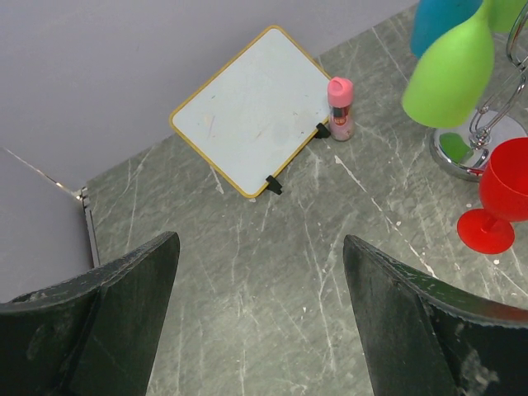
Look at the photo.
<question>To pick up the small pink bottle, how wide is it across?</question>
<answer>35 mm</answer>
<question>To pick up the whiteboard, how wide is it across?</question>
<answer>211 mm</answer>
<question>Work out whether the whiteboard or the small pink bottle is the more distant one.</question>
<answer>the whiteboard</answer>
